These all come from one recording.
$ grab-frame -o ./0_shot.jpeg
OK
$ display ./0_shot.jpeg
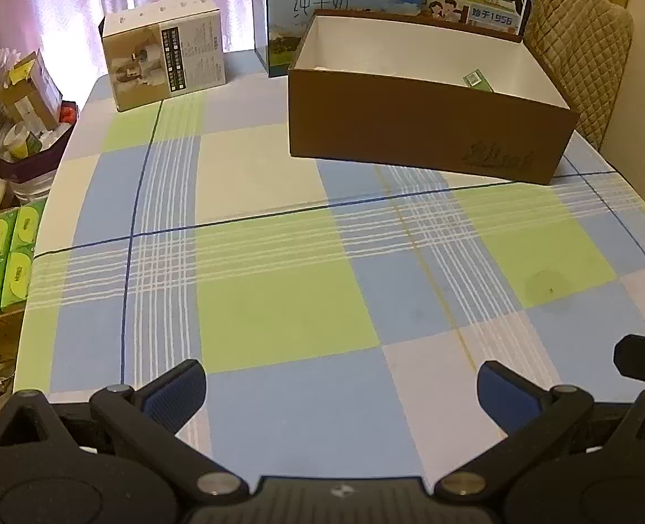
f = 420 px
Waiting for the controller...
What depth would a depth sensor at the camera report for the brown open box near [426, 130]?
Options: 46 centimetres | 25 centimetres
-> 46 centimetres
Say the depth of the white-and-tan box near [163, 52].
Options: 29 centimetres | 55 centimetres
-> 55 centimetres
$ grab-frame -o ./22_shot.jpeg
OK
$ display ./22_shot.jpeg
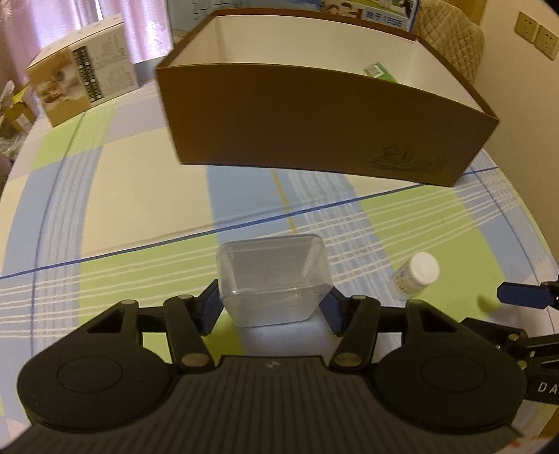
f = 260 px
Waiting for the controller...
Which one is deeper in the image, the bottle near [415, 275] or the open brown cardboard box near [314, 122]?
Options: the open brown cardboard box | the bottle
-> the open brown cardboard box
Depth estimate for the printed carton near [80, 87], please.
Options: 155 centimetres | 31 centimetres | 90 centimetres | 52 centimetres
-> 31 centimetres
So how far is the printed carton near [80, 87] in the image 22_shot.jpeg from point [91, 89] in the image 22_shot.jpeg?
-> 2 centimetres.
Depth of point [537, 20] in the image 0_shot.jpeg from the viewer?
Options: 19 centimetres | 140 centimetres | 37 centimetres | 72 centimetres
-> 72 centimetres
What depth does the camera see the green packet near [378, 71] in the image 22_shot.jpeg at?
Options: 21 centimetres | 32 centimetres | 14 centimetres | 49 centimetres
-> 32 centimetres
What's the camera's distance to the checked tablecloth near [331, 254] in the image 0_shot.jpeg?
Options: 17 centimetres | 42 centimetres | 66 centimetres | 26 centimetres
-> 42 centimetres
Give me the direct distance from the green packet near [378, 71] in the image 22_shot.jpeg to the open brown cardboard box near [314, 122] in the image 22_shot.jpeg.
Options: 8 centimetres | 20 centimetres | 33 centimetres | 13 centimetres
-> 20 centimetres
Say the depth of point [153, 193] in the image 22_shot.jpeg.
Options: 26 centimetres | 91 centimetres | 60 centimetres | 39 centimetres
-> 26 centimetres
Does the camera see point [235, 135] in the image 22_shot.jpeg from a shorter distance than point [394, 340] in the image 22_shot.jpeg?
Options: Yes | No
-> No
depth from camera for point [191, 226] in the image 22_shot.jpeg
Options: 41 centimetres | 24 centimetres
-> 24 centimetres
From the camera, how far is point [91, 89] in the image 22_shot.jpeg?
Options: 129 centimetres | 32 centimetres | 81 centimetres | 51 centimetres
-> 32 centimetres
